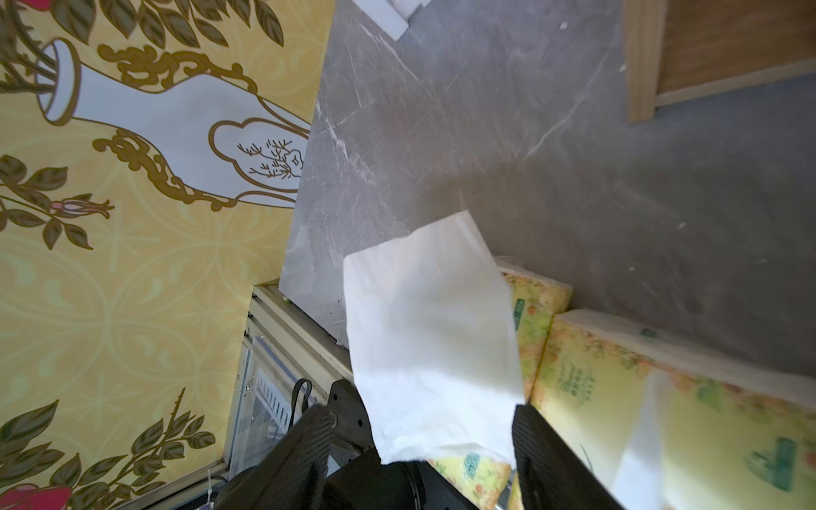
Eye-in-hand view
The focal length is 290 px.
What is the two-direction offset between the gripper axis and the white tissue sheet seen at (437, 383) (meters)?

right by 0.010 m, then down by 0.027 m

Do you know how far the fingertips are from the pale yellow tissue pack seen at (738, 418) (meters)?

~0.115 m

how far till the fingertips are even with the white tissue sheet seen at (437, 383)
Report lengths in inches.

~1.5 in

